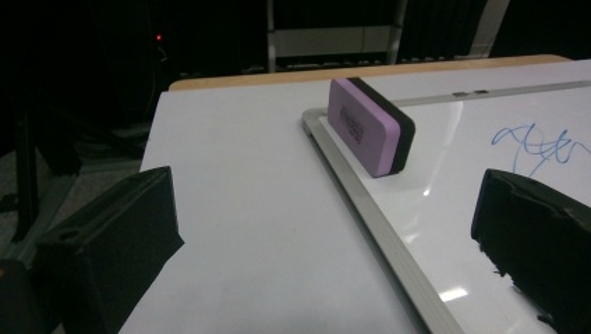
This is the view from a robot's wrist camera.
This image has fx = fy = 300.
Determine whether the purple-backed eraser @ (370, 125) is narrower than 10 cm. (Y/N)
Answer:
Y
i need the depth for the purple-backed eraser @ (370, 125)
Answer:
9.8 in
